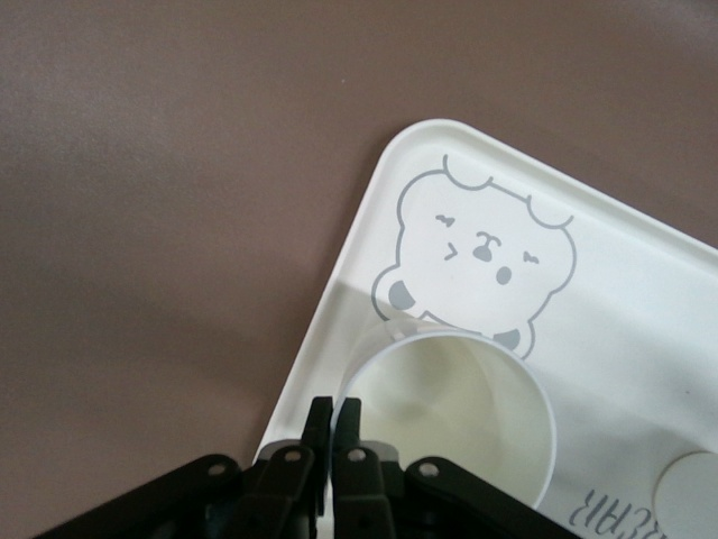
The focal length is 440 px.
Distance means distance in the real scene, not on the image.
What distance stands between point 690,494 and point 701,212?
0.530 ft

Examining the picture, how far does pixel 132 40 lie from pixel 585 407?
299 millimetres

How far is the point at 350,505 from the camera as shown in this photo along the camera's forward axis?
9.1 cm

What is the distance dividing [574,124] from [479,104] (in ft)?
0.179

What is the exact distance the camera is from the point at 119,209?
20.6 cm

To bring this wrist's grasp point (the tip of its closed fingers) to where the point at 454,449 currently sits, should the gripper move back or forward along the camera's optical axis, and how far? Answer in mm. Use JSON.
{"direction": "forward", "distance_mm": 37}

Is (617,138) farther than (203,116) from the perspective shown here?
Yes

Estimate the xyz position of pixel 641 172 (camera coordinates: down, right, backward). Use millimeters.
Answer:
(-57, 155, -240)

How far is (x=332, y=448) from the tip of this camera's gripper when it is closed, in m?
0.029

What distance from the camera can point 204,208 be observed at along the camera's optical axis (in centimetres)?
21.1

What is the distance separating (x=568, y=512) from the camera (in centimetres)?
24.5

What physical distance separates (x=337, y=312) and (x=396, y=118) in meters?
0.103

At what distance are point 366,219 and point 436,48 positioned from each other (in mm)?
95

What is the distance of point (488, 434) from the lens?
19.0cm

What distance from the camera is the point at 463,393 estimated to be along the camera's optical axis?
215 millimetres

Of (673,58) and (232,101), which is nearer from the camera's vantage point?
(232,101)

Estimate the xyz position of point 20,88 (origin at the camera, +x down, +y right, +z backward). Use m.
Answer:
(-0.085, -0.156, -0.197)

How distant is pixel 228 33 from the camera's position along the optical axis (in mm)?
207

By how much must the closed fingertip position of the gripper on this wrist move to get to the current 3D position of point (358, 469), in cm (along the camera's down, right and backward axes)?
(-1.2, 0.9, 5.3)

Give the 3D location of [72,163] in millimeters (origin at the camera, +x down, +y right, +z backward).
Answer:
(-52, -136, -202)

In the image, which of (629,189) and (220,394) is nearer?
(220,394)

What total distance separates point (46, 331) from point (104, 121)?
10.3 cm

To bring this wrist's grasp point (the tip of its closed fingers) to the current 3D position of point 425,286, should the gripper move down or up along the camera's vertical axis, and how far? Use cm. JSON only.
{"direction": "up", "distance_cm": 5.6}

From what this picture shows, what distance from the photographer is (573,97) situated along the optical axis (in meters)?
0.232

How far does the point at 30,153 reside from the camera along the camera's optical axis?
19.9cm
